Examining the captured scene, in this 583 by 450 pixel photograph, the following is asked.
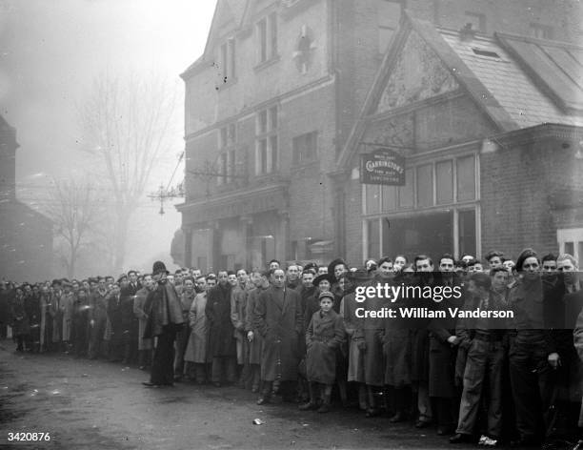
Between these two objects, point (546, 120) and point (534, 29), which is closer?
point (546, 120)

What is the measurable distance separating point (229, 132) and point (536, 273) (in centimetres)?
1944

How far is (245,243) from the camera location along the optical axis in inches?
958

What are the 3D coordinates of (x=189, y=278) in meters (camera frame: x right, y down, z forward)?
(-2.14, 1.13, 14.87)

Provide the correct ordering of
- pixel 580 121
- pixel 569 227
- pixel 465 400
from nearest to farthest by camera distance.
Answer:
pixel 465 400 < pixel 569 227 < pixel 580 121

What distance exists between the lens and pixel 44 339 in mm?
21000

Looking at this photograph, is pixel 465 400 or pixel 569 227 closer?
pixel 465 400

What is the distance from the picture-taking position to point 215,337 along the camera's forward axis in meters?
12.7

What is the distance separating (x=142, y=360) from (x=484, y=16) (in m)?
14.1

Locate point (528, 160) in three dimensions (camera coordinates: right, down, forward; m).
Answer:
(4.34, -1.18, 13.03)

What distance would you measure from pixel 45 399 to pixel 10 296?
47.9 feet

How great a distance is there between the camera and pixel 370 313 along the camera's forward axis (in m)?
9.38

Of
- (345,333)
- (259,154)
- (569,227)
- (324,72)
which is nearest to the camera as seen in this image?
(345,333)

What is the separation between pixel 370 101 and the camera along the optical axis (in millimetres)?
17219

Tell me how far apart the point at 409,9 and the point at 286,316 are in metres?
12.4

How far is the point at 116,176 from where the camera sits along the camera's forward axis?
152ft

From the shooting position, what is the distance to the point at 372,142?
1728cm

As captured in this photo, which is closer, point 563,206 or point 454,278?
point 454,278

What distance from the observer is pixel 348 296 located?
32.5ft

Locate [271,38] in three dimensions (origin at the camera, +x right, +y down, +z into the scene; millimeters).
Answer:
(-634, -6044, 23078)

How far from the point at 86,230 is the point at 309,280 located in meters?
46.4

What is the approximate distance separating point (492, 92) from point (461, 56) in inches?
60.1

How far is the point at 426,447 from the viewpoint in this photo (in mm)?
7352
